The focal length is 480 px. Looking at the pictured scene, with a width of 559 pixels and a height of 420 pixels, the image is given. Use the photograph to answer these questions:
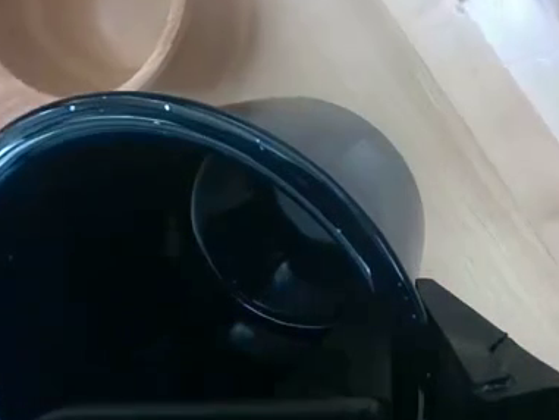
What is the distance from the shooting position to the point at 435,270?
213mm

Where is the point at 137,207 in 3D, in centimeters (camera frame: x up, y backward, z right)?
(0.1, -14.7, -4.1)

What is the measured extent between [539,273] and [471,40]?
0.191 m

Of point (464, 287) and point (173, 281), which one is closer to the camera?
point (173, 281)

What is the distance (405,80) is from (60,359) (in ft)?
0.531

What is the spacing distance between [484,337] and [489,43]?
30.2cm

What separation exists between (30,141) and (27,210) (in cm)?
2.6

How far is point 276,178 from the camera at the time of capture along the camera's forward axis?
0.090 m

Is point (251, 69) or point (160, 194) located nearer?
point (160, 194)

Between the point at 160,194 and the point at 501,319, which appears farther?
the point at 501,319

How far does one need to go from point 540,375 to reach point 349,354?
1.03 inches

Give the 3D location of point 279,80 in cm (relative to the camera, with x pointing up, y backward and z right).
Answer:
(5.9, -22.0, 0.1)

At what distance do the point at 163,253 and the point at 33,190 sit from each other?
0.051 metres

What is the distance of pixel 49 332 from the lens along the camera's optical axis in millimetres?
129

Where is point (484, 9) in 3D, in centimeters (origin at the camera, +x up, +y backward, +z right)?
(13.8, -31.1, 14.1)

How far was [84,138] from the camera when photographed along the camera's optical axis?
9.7 cm

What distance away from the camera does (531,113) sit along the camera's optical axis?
313 millimetres

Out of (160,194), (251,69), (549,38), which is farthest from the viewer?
(549,38)

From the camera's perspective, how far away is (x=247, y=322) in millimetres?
169

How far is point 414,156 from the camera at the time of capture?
20.6cm

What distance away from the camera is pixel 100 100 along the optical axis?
95 mm

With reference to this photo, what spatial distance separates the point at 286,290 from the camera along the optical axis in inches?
6.52

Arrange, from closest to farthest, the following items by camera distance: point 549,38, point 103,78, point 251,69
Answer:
1. point 103,78
2. point 251,69
3. point 549,38
